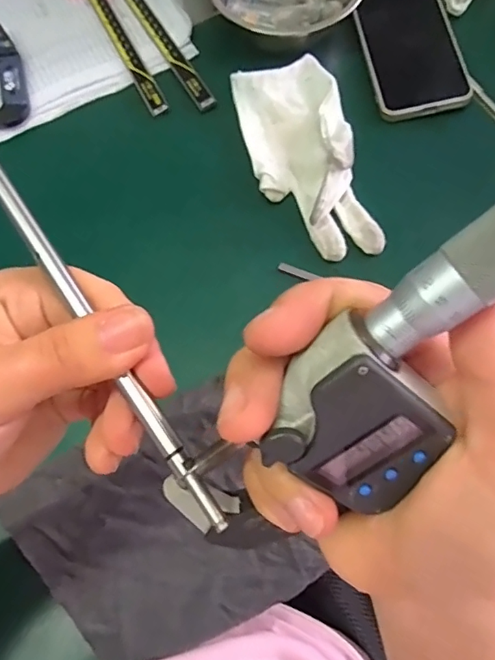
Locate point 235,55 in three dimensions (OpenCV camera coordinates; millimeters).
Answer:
(-10, -242, 446)

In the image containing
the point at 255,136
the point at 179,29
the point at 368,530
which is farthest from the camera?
the point at 179,29

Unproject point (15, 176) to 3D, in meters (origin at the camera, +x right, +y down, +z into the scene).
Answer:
(-0.205, -0.136, 0.449)

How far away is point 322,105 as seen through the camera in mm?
418

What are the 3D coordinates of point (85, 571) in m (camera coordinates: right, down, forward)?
(-0.099, 0.147, 0.313)

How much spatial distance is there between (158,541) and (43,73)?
0.405m

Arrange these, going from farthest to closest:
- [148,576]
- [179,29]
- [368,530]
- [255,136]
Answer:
[179,29] > [255,136] > [148,576] > [368,530]

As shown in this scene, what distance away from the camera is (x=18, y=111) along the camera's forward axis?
0.434m

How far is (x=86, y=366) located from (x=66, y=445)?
0.208m

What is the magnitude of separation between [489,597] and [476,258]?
0.327 feet

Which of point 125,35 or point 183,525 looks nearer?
point 183,525

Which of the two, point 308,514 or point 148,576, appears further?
point 148,576

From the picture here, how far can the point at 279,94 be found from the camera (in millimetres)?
417

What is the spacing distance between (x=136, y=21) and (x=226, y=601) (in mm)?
481

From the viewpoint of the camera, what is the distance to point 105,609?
305 mm

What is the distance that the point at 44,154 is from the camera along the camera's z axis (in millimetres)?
447

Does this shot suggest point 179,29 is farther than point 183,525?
Yes

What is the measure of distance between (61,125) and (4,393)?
36.4 cm

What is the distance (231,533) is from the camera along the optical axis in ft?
0.570

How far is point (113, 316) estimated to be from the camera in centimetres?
16.0

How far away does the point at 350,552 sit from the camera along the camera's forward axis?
0.169 meters

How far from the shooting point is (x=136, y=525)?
0.320 meters
